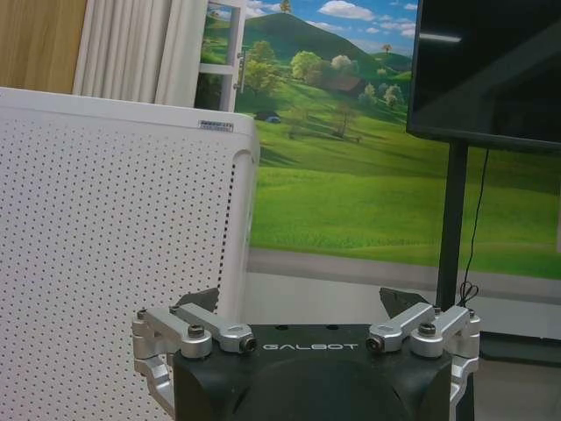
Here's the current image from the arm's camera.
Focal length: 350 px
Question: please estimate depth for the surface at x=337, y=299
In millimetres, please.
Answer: 1160 millimetres

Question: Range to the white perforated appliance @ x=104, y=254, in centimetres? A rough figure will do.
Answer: 66 centimetres

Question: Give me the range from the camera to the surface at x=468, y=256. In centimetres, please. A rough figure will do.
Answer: 116 centimetres

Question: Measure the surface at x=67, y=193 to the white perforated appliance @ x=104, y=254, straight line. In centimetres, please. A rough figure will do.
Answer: 14 centimetres

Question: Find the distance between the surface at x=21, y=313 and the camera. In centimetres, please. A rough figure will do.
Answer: 65 centimetres

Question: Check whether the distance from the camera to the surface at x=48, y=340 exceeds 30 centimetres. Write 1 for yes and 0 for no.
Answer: 1

